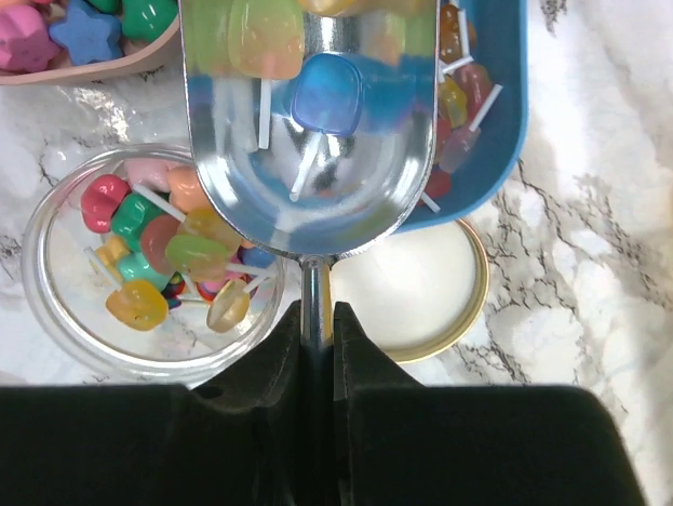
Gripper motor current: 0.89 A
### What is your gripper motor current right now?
My gripper motor current reads 0.89 A.

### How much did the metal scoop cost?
I can't tell what the scoop cost from this photo.

### Determine whether the silver scoop at pixel 315,158 is positioned farther from the camera than the point at 561,93.
no

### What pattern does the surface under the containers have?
White marble with dark veins

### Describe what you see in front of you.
My black gripper is holding a shiny metal scoop with several colorful, candy-like pieces in it, some on white sticks. Below it on a marbled surface are a clear round bowl and a blue container, both holding similar pieces, along with a round white lid-like object with a gold rim. Part of a pink container with star-shaped pieces shows in the top left corner.

